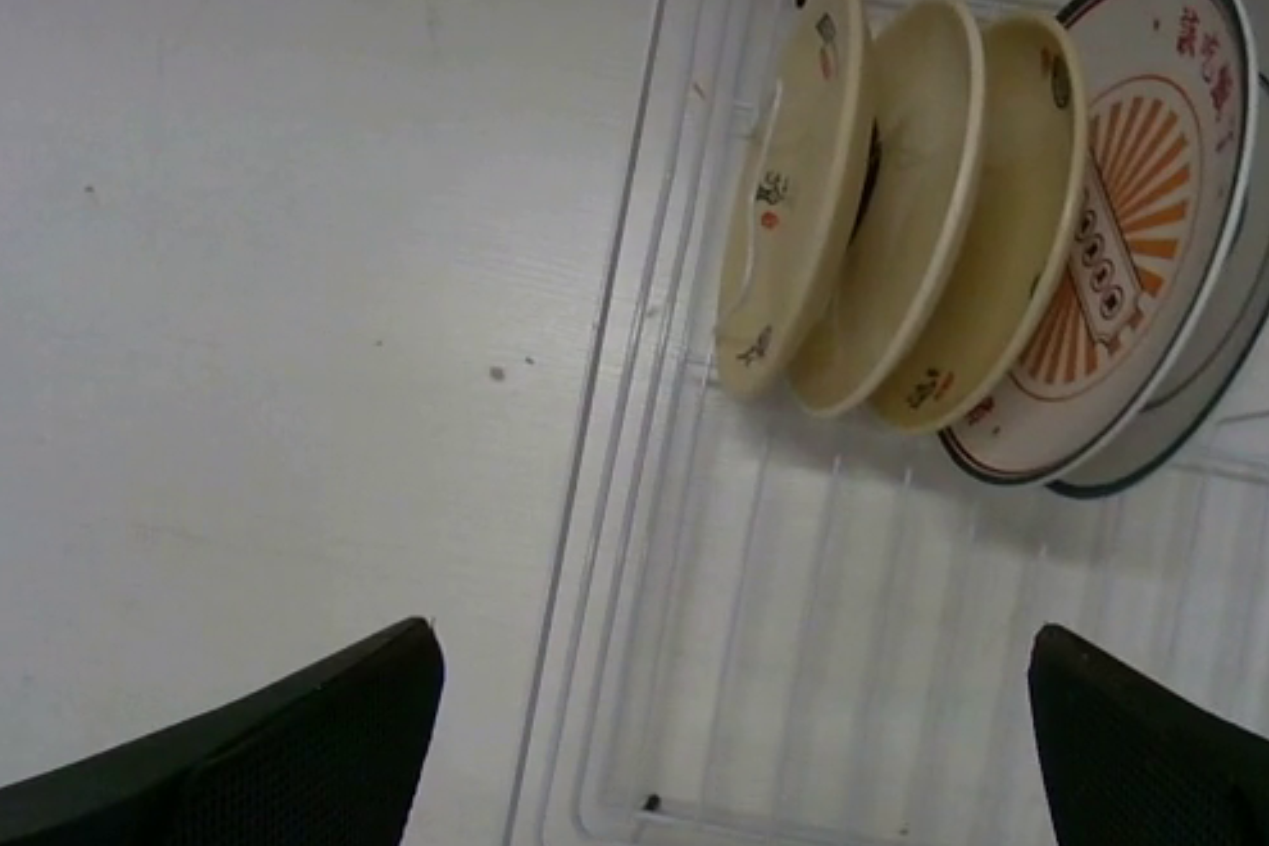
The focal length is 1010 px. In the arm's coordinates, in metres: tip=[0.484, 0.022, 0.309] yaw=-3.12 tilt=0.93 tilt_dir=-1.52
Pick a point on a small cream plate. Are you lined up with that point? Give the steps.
Small cream plate: at (926, 55)
Spot straight below the gripper: (789, 599)
Offset right in the picture ≈ 0.049 m
Offset up in the picture ≈ 0.193 m
Picture right, in the arm's axes = (cos(yaw), sin(yaw)) = (cos(-3.12), sin(-3.12)) = (-1.000, -0.022)
Picture up, in the arm's axes = (-sin(yaw), cos(yaw)) = (0.022, -1.000)
Move = offset right × picture right + offset up × picture up = 0.049 × (-1.000, -0.022) + 0.193 × (0.022, -1.000) = (-0.045, -0.194) m
Goal = tip + move = (0.484, 0.022) + (-0.045, -0.194) = (0.439, -0.172) m
Distance to move = √((-0.045)² + (-0.194)²) = 0.199 m
Lined up (within 0.02 m)? 0.199 ≥ 0.02, so no
